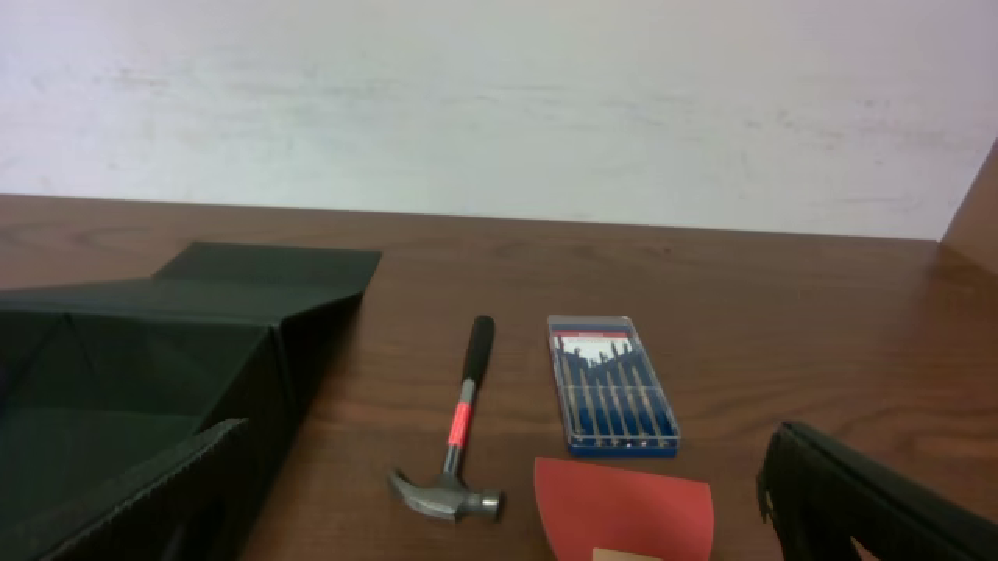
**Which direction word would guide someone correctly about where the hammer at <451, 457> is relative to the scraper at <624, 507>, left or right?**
left

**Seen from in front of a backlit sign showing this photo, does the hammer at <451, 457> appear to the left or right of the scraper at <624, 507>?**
left

